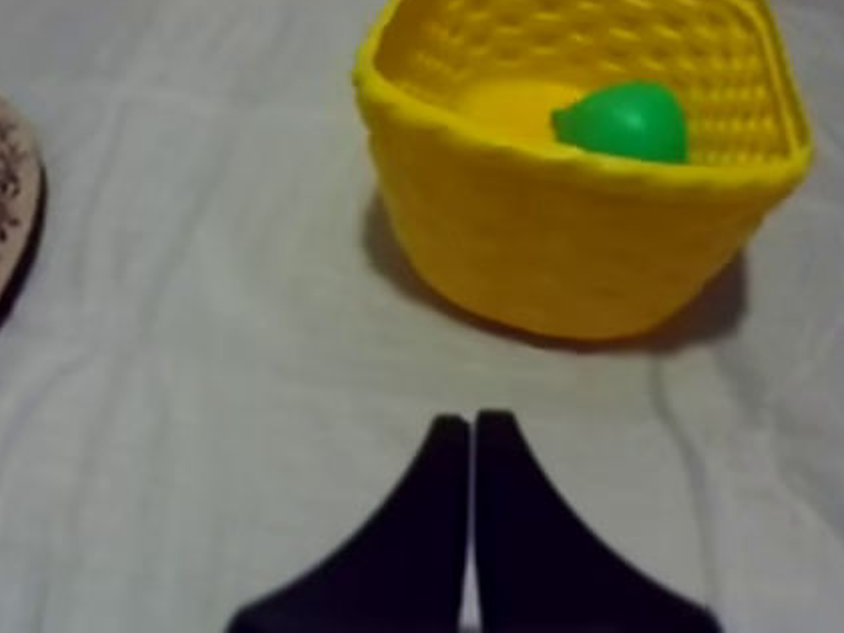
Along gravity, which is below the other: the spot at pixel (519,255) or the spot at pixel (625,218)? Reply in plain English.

The spot at pixel (519,255) is lower.

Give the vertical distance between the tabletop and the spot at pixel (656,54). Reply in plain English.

Its height is 1.6 inches.

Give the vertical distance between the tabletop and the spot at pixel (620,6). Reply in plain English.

Its height is 2.4 inches.

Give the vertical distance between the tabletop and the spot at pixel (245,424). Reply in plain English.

Its height is 0.0 inches.

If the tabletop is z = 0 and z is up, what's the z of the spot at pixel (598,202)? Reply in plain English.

Its height is 3.5 inches.

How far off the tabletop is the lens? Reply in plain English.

The camera is at 10.1 inches.

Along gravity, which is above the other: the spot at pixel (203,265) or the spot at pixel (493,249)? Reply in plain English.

The spot at pixel (493,249) is higher.

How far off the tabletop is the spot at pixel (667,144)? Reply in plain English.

It's 2.2 inches up.

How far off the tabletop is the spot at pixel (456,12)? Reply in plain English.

It's 2.1 inches up.

